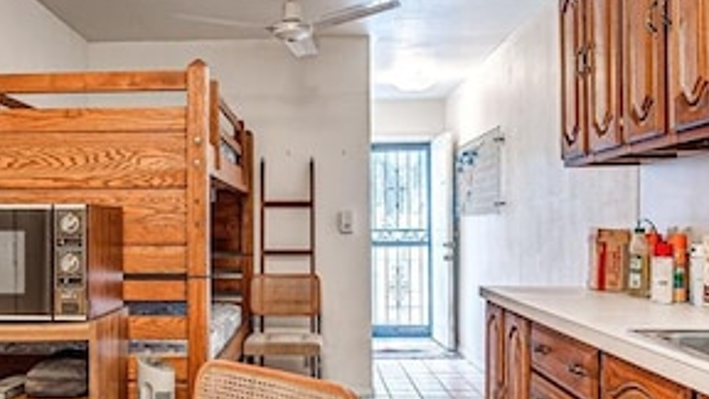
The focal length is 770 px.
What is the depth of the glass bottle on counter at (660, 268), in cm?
251.4
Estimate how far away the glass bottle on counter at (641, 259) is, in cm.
274.6
